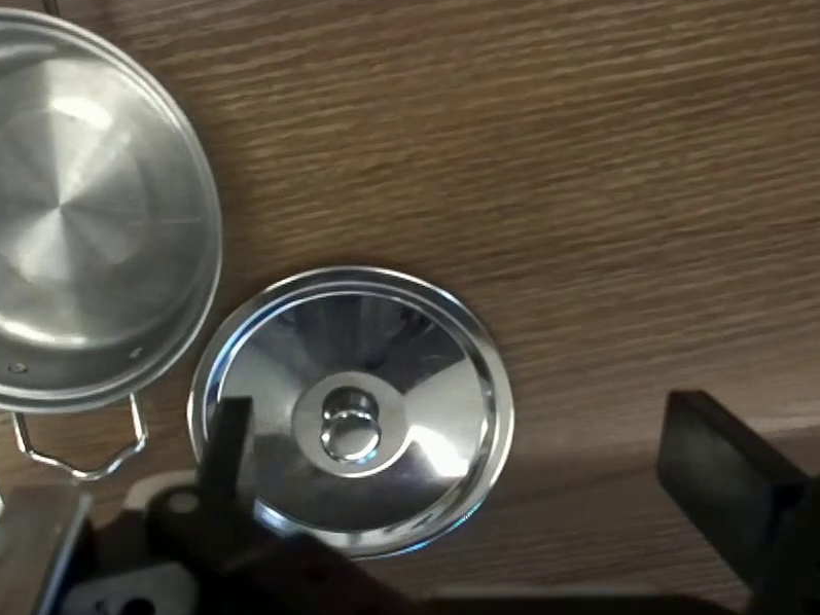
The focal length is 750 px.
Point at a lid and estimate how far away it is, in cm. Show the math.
Location: (359, 357)
Endpoints: (204, 352), (503, 461)
Size in pixels = √((503 − 204)² + (461 − 352)²) = 318 px
Real size ≈ 9.1 cm
Distance from the camera = focal length × real size ÷ size in pixels = 750 × 9.1 ÷ 318 = 21.5 cm
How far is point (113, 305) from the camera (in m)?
0.21
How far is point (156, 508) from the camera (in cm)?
10.8
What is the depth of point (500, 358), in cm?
21.3
